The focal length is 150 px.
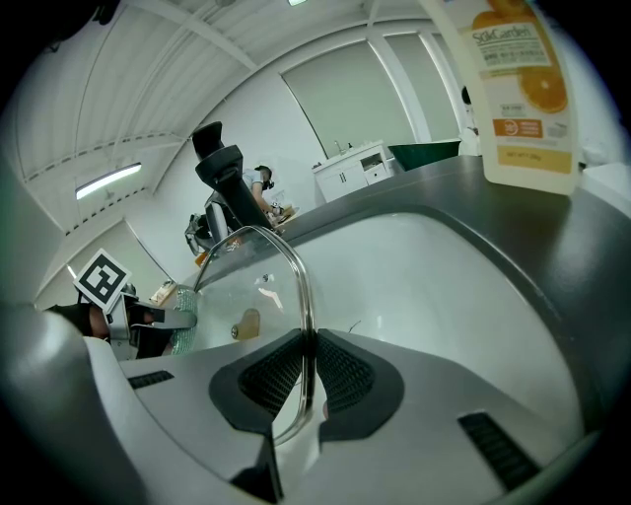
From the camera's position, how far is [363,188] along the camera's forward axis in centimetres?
22.9

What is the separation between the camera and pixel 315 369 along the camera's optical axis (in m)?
0.100

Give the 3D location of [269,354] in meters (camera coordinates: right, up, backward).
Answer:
(-0.024, -0.054, -0.070)

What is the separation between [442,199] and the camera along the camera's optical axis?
10.6 cm

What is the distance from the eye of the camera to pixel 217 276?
0.259 m

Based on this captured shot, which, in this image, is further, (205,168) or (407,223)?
(205,168)

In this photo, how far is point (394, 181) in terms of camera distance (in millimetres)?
192

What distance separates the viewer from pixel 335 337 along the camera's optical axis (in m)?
0.090

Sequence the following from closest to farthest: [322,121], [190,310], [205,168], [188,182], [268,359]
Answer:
1. [268,359]
2. [205,168]
3. [190,310]
4. [322,121]
5. [188,182]

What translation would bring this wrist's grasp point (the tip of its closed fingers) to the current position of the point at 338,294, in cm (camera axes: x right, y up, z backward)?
(4.2, -0.2, -9.4)

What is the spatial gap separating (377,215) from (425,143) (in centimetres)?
205.1

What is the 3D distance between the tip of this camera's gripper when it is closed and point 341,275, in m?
0.101

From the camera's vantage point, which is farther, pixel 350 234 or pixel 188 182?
pixel 188 182

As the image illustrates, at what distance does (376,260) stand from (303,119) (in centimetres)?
268.8

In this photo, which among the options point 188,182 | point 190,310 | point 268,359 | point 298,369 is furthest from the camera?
point 188,182

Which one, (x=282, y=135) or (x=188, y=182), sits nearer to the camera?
(x=282, y=135)

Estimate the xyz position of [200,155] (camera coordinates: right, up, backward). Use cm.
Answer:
(-16.5, 14.7, -16.2)

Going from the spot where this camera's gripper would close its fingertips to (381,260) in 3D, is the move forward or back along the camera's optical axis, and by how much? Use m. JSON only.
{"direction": "forward", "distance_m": 0.059}

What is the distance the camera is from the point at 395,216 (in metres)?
0.146

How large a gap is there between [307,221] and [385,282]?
0.469 feet

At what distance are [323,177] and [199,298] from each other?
6.614 feet

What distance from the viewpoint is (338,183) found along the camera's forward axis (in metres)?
1.902

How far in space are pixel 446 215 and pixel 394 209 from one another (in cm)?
5.9

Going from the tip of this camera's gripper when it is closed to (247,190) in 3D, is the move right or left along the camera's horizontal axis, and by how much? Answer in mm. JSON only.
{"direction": "left", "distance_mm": 93}

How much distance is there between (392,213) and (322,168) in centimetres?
199.7

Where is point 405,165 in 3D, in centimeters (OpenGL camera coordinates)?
(127.6, 124.2, -167.6)

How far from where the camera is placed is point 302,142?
2.013 metres
